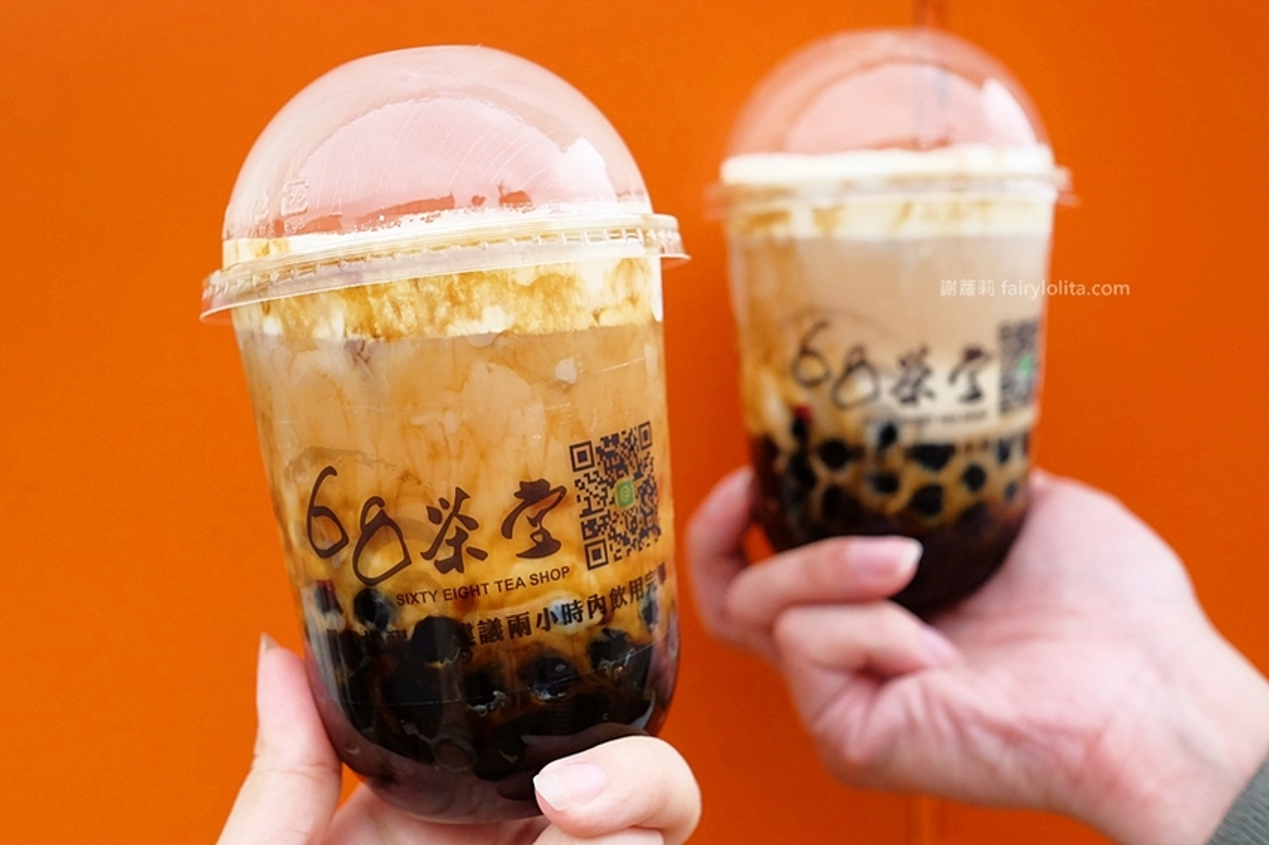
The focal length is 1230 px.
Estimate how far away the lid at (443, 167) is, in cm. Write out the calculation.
Endpoints: (206, 282), (677, 221)
True size ≈ 9.9 cm
Apparent size = sqrt((677 - 206)^2 + (282 - 221)^2) = 475 px
Depth = focal length * true size / apparent size = 1230 * 9.9 / 475 = 25.6 cm
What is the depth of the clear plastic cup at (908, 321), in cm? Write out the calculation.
Endpoints: (967, 44), (897, 599)
True size ≈ 15.6 cm
Apparent size = sqrt((967 - 897)^2 + (599 - 44)^2) = 559 px
Depth = focal length * true size / apparent size = 1230 * 15.6 / 559 = 34.3 cm
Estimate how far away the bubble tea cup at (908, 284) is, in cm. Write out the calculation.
Endpoints: (963, 44), (897, 601)
True size ≈ 15.7 cm
Apparent size = sqrt((963 - 897)^2 + (601 - 44)^2) = 561 px
Depth = focal length * true size / apparent size = 1230 * 15.7 / 561 = 34.4 cm
